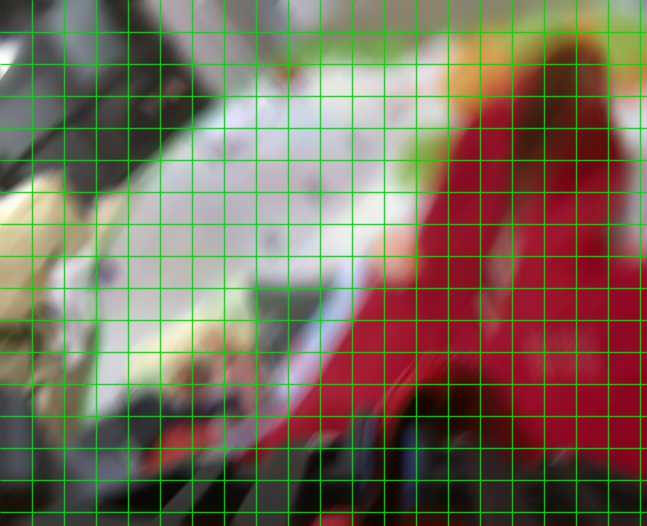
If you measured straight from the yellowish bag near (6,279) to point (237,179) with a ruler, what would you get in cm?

approx. 70.5 cm

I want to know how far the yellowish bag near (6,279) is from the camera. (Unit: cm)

approx. 100.1 cm

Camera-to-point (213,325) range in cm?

approx. 63.4 cm

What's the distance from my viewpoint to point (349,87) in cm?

approx. 82.2 cm

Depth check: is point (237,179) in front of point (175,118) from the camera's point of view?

yes

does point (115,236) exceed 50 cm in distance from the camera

yes

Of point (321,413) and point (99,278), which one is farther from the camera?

point (99,278)

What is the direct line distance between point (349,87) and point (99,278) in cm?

approx. 53.9 cm

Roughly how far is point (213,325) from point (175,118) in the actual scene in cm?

approx. 234.2 cm

